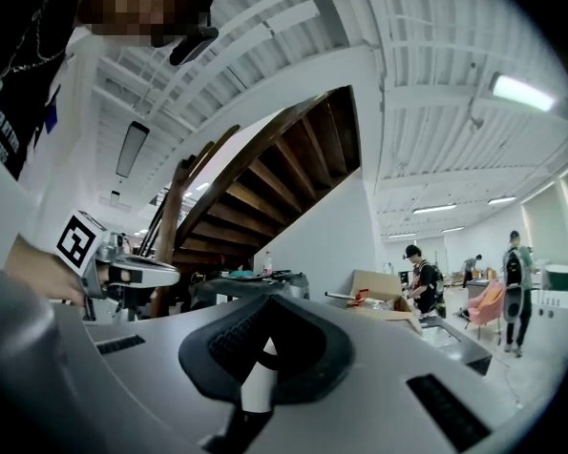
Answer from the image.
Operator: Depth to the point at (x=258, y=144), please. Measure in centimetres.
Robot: About 98.6 cm
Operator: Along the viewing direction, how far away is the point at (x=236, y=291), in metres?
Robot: About 0.777 m
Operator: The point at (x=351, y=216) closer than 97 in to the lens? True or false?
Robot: True
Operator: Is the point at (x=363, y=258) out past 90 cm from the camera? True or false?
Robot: True
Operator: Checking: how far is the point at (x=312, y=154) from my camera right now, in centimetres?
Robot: About 133.1 cm
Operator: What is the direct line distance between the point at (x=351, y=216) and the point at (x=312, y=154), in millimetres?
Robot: About 1020 mm
